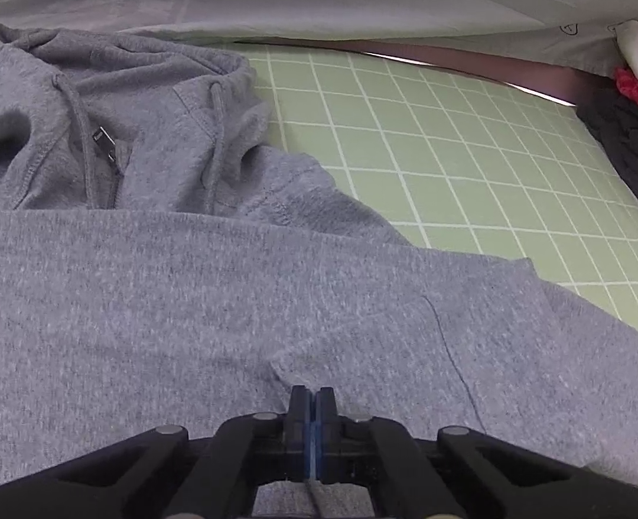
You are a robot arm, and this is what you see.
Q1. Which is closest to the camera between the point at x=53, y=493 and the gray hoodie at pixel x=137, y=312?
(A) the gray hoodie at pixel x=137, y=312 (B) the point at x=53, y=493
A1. B

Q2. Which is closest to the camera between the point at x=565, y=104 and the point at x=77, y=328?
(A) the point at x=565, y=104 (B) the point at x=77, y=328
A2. B

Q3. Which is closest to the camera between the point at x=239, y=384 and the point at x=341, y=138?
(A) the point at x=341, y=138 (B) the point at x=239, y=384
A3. B

